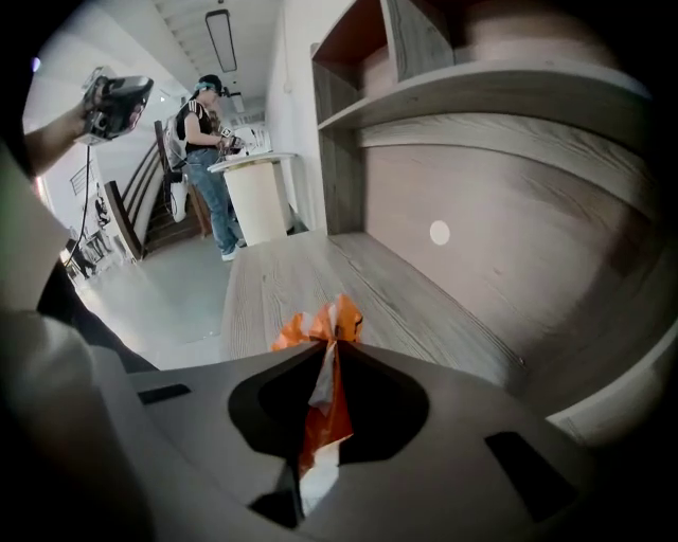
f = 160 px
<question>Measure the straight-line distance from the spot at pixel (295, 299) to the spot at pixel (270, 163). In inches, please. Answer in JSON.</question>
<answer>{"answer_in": 34.2}</answer>
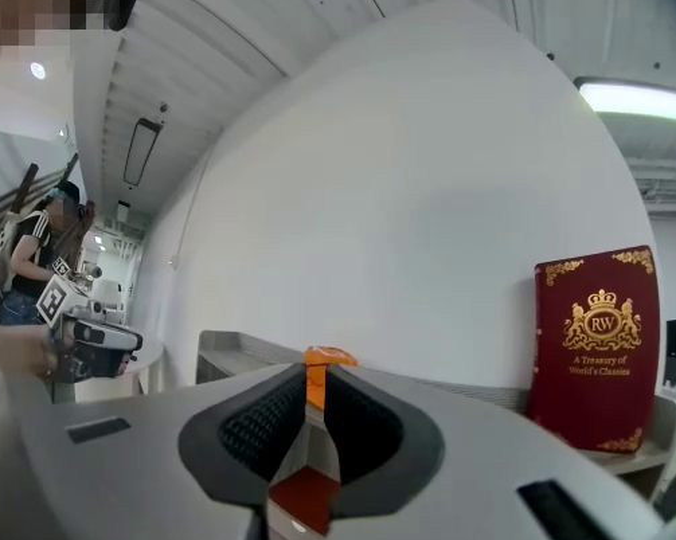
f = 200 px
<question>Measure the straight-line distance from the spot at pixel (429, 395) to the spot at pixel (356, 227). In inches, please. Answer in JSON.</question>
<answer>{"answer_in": 15.8}</answer>
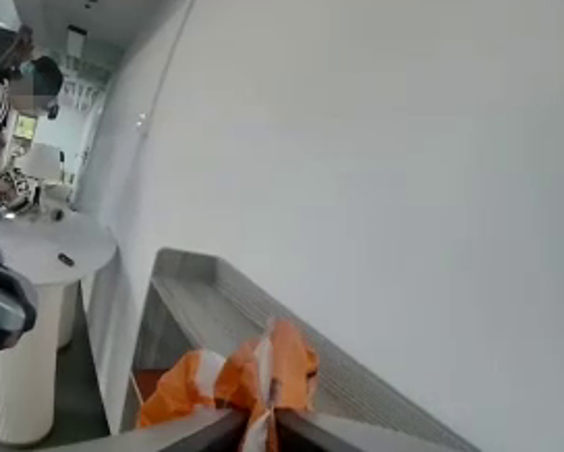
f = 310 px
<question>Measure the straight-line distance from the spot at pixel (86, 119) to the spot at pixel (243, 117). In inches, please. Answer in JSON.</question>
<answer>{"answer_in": 213.6}</answer>
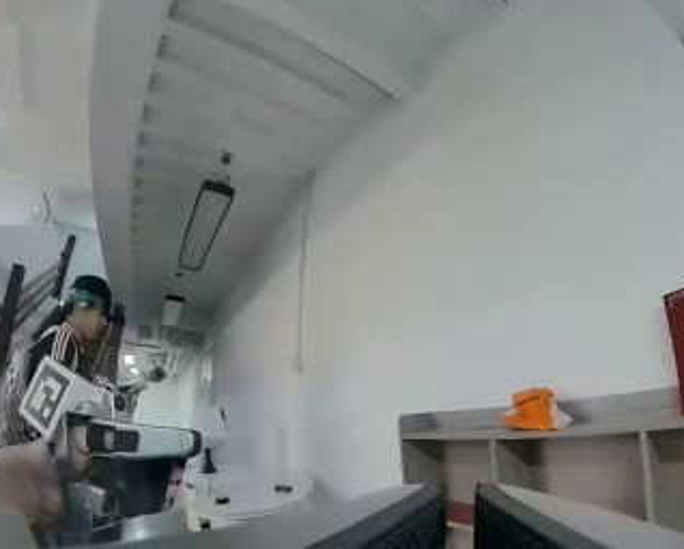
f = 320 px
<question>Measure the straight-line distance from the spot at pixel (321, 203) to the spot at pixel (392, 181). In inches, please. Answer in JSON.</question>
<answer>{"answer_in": 29.9}</answer>
